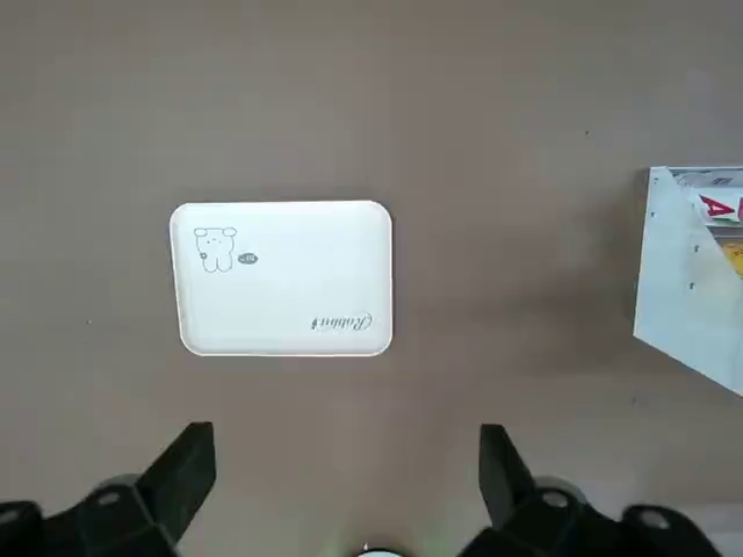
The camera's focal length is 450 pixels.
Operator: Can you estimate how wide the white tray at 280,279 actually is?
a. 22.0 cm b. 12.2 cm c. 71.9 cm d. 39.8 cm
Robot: a
